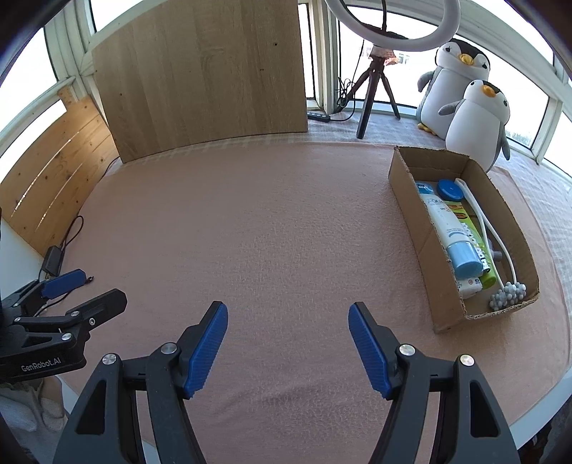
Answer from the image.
Quick one: depth of the spot at (211, 254)? No need to be exact. Answer in a sentence.
=> The depth is 28 cm.
Quick one: depth of the spot at (167, 93)? No need to be exact. Answer in a sentence.
=> The depth is 36 cm.
Quick one: depth of the spot at (158, 343)? No need to be exact. Answer in a sentence.
=> The depth is 22 cm.
Quick one: depth of the spot at (300, 197)? No need to be exact. Answer in a sentence.
=> The depth is 32 cm.
Quick one: depth of the spot at (396, 375)? No need to be exact. Answer in a sentence.
=> The depth is 6 cm.
Quick one: depth of the spot at (242, 77)? No need to be exact. Answer in a sentence.
=> The depth is 35 cm.
Estimate the distance between the camera and the spot at (277, 395). No need to be exact. Answer in a sentence.
=> The spot at (277, 395) sits about 18 cm away.
